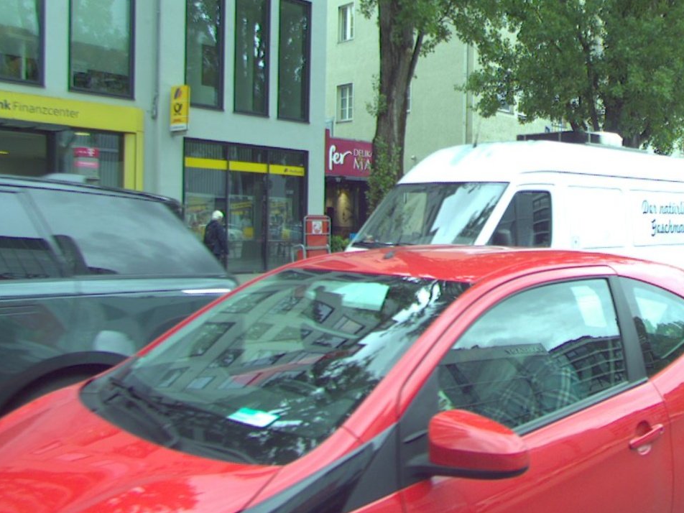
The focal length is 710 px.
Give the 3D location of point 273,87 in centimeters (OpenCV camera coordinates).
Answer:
(-193, -465, 2043)

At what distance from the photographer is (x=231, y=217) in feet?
66.4

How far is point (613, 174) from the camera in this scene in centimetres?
743

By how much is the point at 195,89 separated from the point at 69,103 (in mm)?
4557

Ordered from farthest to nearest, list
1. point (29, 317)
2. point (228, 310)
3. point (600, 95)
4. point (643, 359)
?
1. point (600, 95)
2. point (643, 359)
3. point (29, 317)
4. point (228, 310)

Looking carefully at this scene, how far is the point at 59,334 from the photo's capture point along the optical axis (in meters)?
3.62

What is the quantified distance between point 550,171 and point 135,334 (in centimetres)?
440

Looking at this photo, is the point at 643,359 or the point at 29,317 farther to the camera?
the point at 643,359

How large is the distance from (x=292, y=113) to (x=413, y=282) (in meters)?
20.6

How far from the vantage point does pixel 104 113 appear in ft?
57.5

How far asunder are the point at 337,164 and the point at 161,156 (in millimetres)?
7183

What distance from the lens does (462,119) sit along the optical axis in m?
29.6

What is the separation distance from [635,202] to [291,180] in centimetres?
1567

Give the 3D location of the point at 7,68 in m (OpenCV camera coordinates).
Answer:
(-8.96, -4.88, 19.74)

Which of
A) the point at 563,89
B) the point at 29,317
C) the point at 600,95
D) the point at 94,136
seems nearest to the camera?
the point at 29,317

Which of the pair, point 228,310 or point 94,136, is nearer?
point 228,310

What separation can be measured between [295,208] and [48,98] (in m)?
8.04

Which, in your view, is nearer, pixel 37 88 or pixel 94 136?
pixel 37 88

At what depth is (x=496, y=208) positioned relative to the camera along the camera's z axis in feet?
20.4

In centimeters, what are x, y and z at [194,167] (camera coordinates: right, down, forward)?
(-424, -248, 2093)

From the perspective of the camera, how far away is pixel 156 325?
12.8 feet

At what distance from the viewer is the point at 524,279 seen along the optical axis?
646cm

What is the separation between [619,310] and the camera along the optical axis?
294 inches
